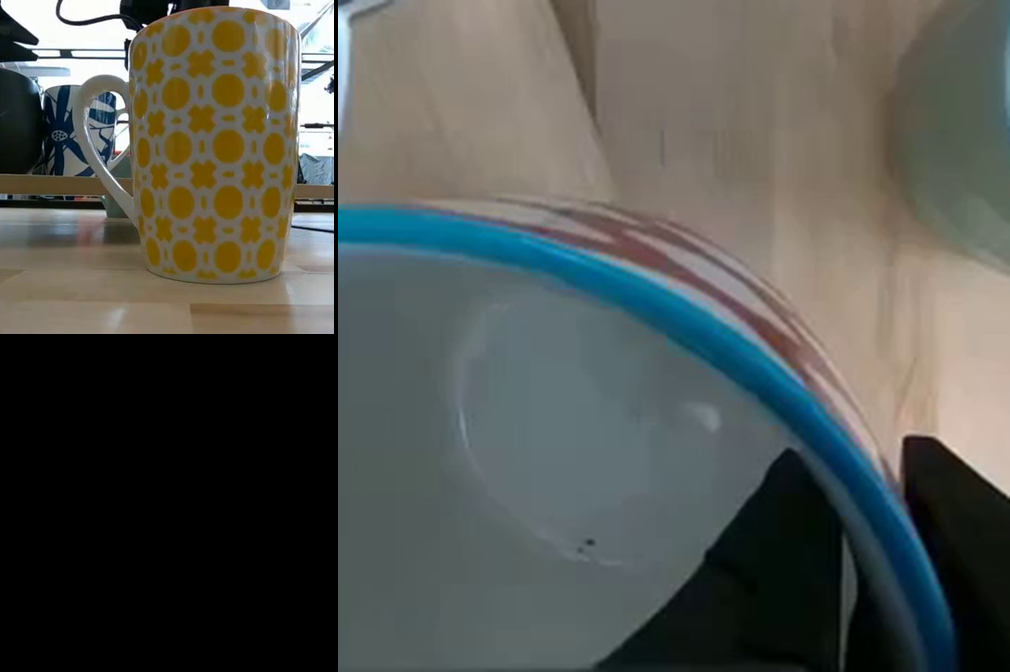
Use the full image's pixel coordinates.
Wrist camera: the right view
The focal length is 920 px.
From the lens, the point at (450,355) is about 6.2 in away.
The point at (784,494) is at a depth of 3.4 in.
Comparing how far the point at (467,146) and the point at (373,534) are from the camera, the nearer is the point at (373,534).
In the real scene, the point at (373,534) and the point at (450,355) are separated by 1.2 in, point to point.
